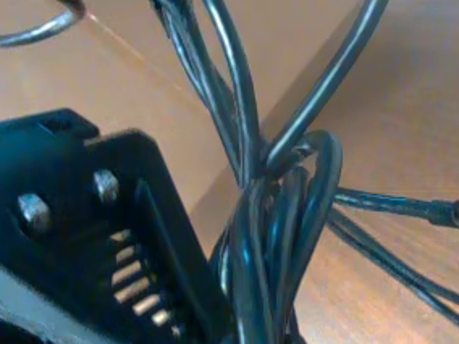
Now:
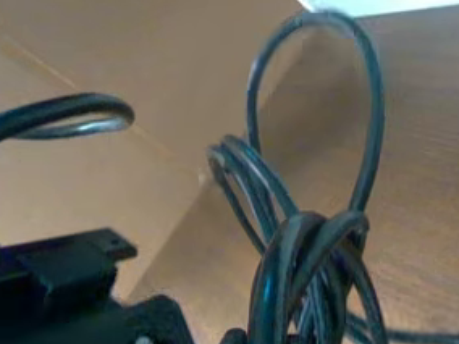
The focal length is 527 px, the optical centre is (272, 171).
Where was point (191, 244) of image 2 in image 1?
[224, 203]
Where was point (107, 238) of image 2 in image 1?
moved
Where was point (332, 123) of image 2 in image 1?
[378, 89]
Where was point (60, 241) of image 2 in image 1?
moved
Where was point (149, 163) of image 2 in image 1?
[186, 119]
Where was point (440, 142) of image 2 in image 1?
out of view
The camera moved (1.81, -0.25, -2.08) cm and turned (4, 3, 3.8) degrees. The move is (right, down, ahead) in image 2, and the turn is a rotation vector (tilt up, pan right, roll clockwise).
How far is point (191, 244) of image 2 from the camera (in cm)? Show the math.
Match in image 1: (224, 203)
Lens distortion: small
Without the rotation = (224, 203) rotated by (-4, -3, -3.8) degrees = (199, 245)
Disparity in x = 199 - 191 = 8 px, too small to triangulate
Depth by eye: about 96.8 cm
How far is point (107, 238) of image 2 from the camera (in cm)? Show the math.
Match in image 1: it moved, so can't triangulate
Depth by eye: about 18.1 cm
